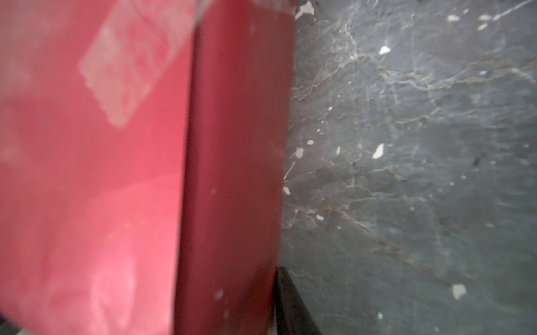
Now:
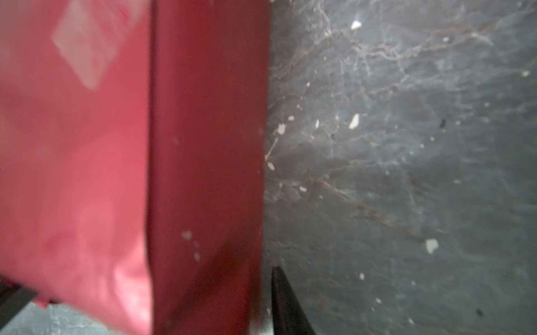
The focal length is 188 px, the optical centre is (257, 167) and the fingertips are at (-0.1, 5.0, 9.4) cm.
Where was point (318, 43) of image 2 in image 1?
[343, 67]
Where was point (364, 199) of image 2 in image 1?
[386, 234]
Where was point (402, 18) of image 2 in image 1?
[435, 46]
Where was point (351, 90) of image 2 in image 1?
[377, 118]
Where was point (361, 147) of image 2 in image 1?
[385, 179]
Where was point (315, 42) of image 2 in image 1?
[340, 65]
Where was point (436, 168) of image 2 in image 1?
[467, 209]
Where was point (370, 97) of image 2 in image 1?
[396, 127]
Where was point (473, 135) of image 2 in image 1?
[510, 177]
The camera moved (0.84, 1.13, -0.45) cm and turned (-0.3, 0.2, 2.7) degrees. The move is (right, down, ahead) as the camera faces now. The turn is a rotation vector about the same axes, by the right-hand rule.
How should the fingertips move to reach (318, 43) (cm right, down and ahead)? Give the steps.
Same point in image 1: (343, 67)
Lens distortion: small
With the camera's turn undone = (343, 67) rotated by (0.3, -0.2, -2.7) degrees = (338, 62)
Parallax in x = 338 − 318 = 20 px
Pixels from centre = 338 − 257 = 81 px
Depth = (focal length × move right − pixels from centre × move ahead) ÷ parallax = (188 × 0.84 − 81 × (-0.45)) ÷ 20 = (157.92 − (-36.45)) ÷ 20 = 194.37 ÷ 20 = 9.7 cm
Right of the camera ≈ 3.2 cm
Down from the camera ≈ -6.0 cm
From the fingertips = (right, down, depth) − fingertips = (3.2, -6.0, 9.7) − (-0.1, 5.0, 9.4) = (3.3, -11.0, 0.3) cm
Between the fingers? no
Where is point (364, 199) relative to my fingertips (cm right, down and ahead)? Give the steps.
Same point in image 1: (386, 234)
Lens distortion: small
With the camera's turn undone = (386, 234) rotated by (0.3, -0.2, -2.7) degrees = (388, 227)
Parallax in y = 227 − 199 = 28 px
Pixels from centre = 227 − 167 = 60 px
Depth = (focal length × move down − pixels from centre × move ahead) ÷ parallax = (188 × 1.13 − 60 × (-0.45)) ÷ 28 = (212.44 − (-27)) ÷ 28 = 239.44 ÷ 28 = 8.6 cm
Right of the camera ≈ 4.9 cm
Down from the camera ≈ 1.3 cm
From the fingertips = (right, down, depth) − fingertips = (4.9, 1.3, 8.6) − (-0.1, 5.0, 9.4) = (5.0, -3.7, -0.8) cm
Between the fingers? no
